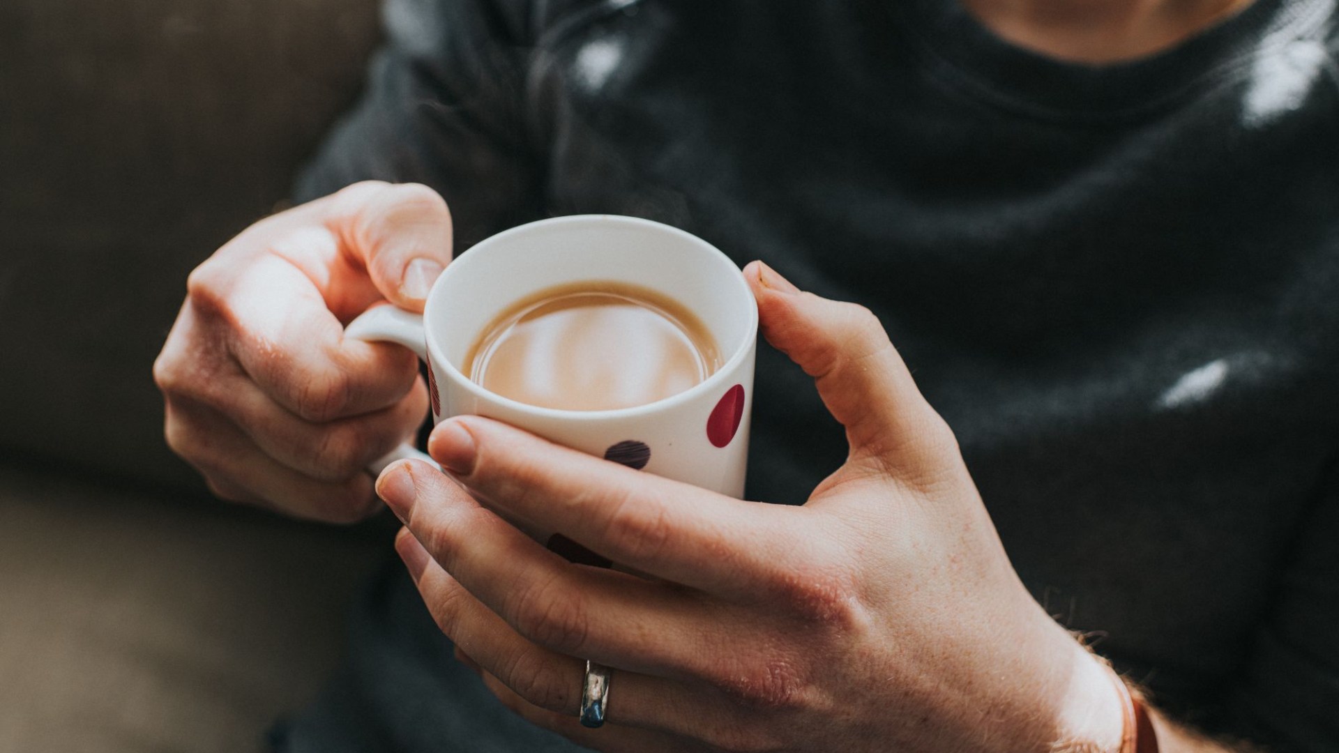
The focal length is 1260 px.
**How far away from the viewer does the surface at (937, 262) sit in inches? Digits only.**
17.6

**I'm wondering how far the surface at (1266, 19) is from the mug rim at (592, 413). I need it in inches. Digits only.**
10.8

**At what distance from the camera does the mug handle appear in inches? Digits only.**
13.1

**Please determine how far apart the white ceramic mug at (595, 255) and the mug handle at (402, 337) are. I need it in inches. Digits only.**
2.2

**Need depth of the white ceramic mug at (595, 255) from the camera. I need it in inches. Digits only.**
13.6

**Estimate the camera's range to the mug rim. I need it in inches. Digits only.**
11.2

**The surface at (163, 4) and the surface at (1266, 19): which one is nearer to the camera?**
surface at (1266, 19)

